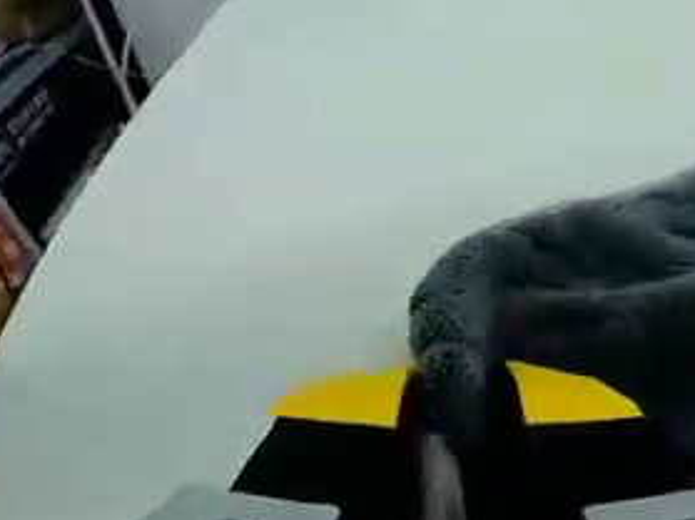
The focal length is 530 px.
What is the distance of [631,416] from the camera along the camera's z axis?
8.1cm

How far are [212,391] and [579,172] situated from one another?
5.80 inches

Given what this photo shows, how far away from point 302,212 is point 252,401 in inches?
3.57

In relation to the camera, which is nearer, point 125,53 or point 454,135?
point 454,135

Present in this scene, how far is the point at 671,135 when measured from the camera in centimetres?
16.5

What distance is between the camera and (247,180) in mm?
263

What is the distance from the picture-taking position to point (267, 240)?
0.22 meters

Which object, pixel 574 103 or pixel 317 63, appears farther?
pixel 317 63

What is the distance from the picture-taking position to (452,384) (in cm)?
11.2

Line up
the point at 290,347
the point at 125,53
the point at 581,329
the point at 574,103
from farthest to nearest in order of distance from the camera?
the point at 125,53
the point at 574,103
the point at 290,347
the point at 581,329

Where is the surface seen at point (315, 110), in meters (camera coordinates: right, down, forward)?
(-0.020, -0.084, 0.294)

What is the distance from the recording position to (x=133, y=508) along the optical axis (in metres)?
0.14

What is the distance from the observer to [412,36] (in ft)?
1.08

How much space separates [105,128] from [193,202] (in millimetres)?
2173

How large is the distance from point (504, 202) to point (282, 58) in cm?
27.7

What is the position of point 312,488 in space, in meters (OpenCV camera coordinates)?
(-0.007, 0.037, 0.079)

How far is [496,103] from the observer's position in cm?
22.7

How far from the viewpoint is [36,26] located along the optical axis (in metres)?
1.90

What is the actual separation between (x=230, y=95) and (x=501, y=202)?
0.851 feet

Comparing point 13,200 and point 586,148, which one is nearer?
point 586,148

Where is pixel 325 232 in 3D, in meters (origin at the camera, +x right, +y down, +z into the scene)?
(-0.009, -0.010, 0.207)

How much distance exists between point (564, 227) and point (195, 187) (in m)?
0.20

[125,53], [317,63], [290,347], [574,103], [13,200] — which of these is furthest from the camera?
[125,53]
